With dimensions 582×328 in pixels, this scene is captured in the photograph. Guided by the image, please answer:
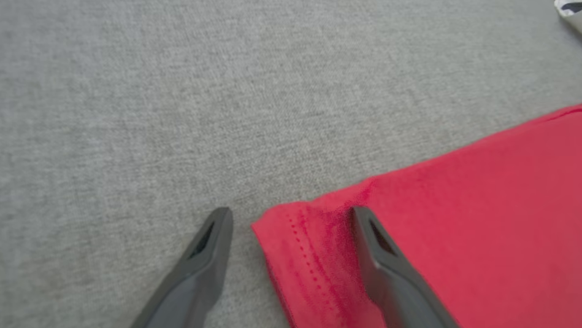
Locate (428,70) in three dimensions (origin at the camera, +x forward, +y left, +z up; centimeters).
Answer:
(15.7, -7.2, 4.8)

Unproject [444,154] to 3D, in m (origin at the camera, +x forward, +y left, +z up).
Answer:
(0.132, -0.068, 0.004)

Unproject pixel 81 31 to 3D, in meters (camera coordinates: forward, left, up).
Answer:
(0.114, 0.076, 0.049)

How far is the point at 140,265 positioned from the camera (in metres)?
0.082

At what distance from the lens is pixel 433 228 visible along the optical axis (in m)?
0.112

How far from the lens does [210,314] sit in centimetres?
8.0

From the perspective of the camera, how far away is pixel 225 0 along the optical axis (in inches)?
5.62

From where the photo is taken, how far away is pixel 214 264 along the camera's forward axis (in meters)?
0.079

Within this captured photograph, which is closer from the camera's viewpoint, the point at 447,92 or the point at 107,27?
the point at 107,27

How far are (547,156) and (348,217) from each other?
0.121m

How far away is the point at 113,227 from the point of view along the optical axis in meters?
0.084

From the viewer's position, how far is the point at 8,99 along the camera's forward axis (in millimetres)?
94

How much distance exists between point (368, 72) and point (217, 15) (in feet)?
0.235

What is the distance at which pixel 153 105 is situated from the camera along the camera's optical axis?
0.106 metres

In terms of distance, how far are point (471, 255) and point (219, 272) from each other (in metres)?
0.094

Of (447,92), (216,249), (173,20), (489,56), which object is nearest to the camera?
(216,249)

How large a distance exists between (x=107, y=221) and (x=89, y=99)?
0.043 m

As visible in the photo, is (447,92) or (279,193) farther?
(447,92)

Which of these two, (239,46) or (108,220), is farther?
(239,46)

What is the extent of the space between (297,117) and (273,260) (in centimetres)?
5.7

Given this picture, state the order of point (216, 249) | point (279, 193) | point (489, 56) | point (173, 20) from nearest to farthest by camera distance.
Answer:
point (216, 249), point (279, 193), point (173, 20), point (489, 56)

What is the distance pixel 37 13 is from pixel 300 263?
13.1 cm

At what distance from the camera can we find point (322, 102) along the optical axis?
127 millimetres
